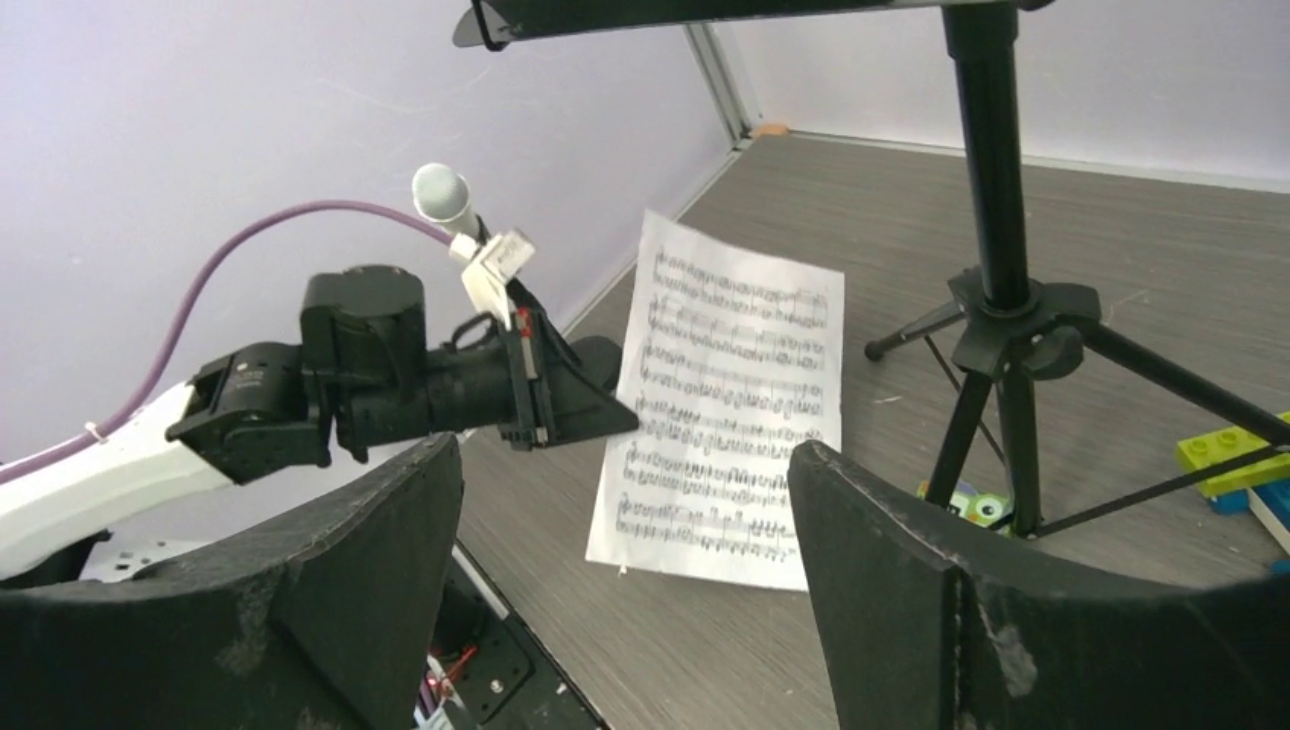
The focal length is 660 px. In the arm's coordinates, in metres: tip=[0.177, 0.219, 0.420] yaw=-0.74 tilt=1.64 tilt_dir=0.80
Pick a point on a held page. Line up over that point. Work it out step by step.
Held page: pixel (732, 396)
Spot straight below the gripper: below the picture
Error right in the picture ≈ -0.049 m
Error up in the picture ≈ 0.283 m
Picture right, in the arm's axes = (cos(yaw), sin(yaw)) = (cos(-0.74), sin(-0.74)) = (0.738, -0.674)
Picture up, in the arm's axes = (-sin(yaw), cos(yaw)) = (0.674, 0.738)
Move = error right × picture right + error up × picture up = -0.049 × (0.738, -0.674) + 0.283 × (0.674, 0.738) = (0.155, 0.242) m
Target = tip + move = (0.177, 0.219) + (0.155, 0.242) = (0.332, 0.461) m
Length of the move = √(0.155² + 0.242²) = 0.287 m
Lined up already (within 0.02 m)? 0.287 ≥ 0.02, so no
